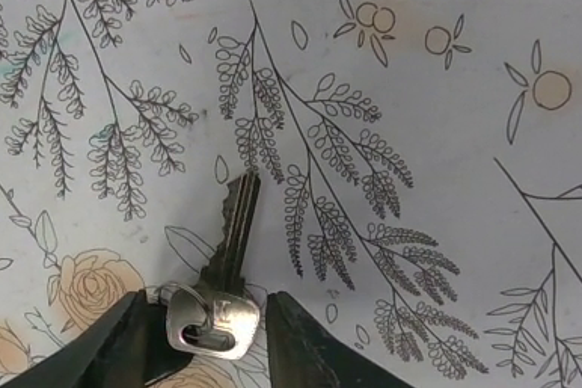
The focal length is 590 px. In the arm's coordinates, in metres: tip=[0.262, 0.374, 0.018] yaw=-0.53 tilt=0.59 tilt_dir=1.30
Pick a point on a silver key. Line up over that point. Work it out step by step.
Silver key: at (210, 320)
Where the gripper would land: (212, 291)
Offset right in the image ≈ -0.001 m
Offset up in the image ≈ -0.009 m
Image right, in the arm's axes = (cos(yaw), sin(yaw)) = (cos(-0.53), sin(-0.53)) = (0.863, -0.506)
Image up, in the arm's axes = (-sin(yaw), cos(yaw)) = (0.506, 0.863)
Move = offset right × image right + offset up × image up = -0.001 × (0.863, -0.506) + (-0.009) × (0.506, 0.863) = (-0.005, -0.007) m
Target = tip + move = (0.262, 0.374) + (-0.005, -0.007) = (0.257, 0.367) m
Length of the move = √((-0.005)² + (-0.007)²) = 0.009 m
Lined up before the move (within 0.02 m)? 0.009 < 0.02, so yes
